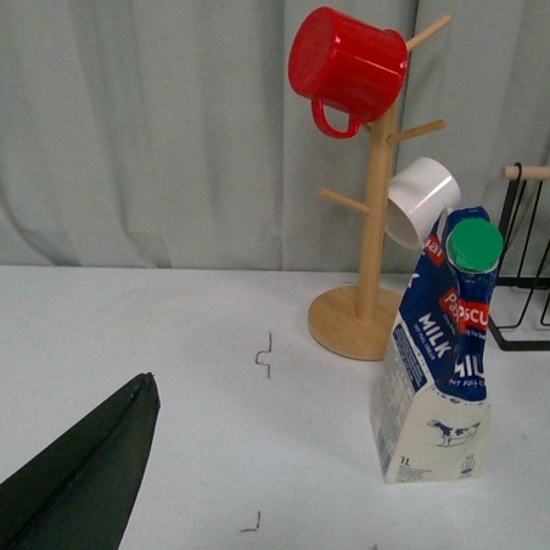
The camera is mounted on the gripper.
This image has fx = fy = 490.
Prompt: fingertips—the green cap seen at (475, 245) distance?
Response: about 8.1 inches

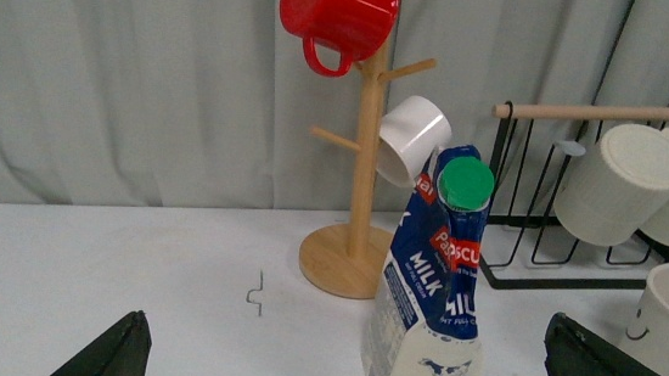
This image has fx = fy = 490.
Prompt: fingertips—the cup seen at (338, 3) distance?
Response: about 12.3 inches

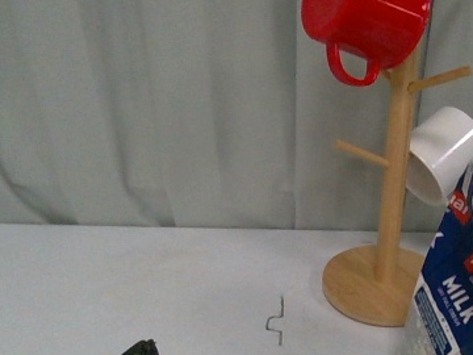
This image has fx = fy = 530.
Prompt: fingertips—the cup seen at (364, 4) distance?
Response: about 12.3 inches

